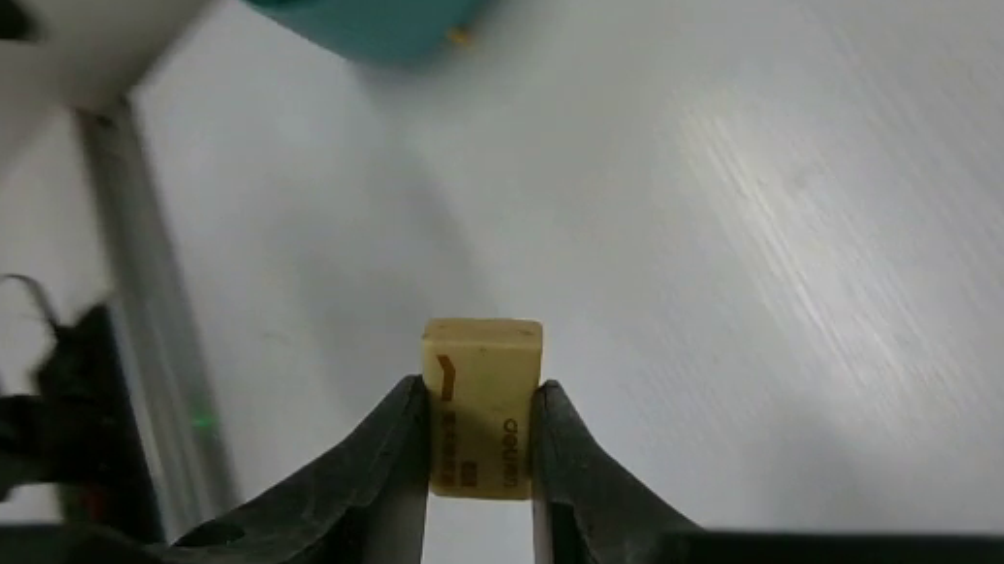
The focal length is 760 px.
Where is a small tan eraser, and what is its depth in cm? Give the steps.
Position in the image: (479, 361)
Endpoints: (482, 320), (482, 497)
Span in the image = 497 − 320 = 177 px
Actual span ≈ 3.4 cm
Depth = focal length × actual span ÷ span in the image = 760 × 3.4 ÷ 177 = 14.6 cm
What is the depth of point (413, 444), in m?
0.12
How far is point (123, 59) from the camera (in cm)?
63.1
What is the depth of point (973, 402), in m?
0.28
